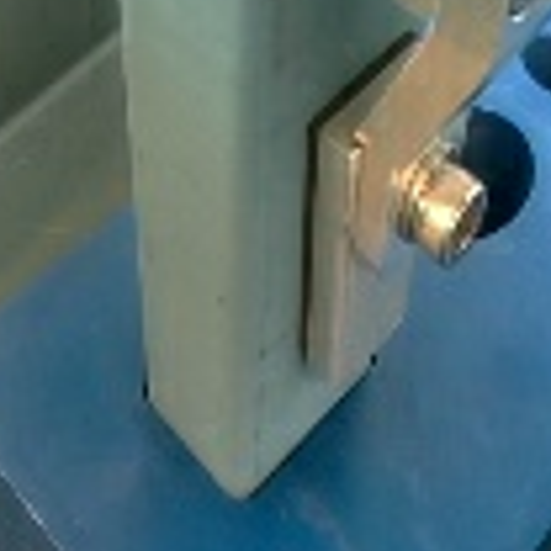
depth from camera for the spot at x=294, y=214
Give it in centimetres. 11.5
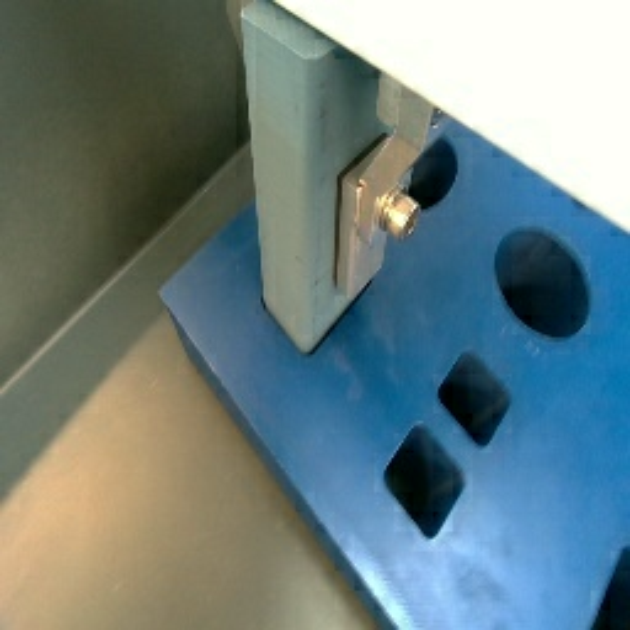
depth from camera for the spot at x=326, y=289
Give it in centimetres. 13.0
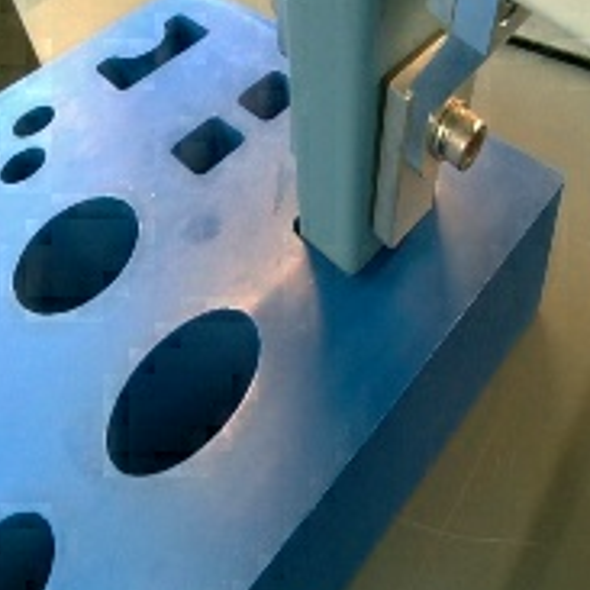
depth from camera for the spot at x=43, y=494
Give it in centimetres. 13.2
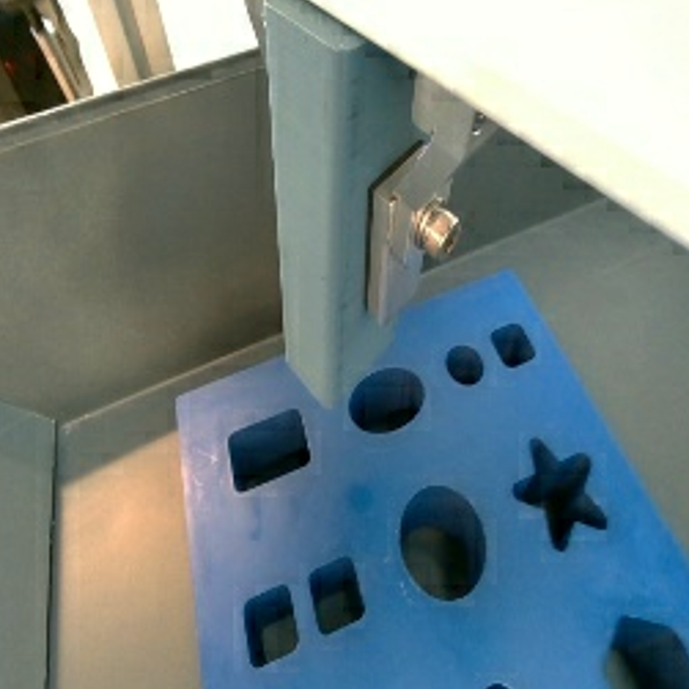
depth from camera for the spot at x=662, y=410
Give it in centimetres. 29.7
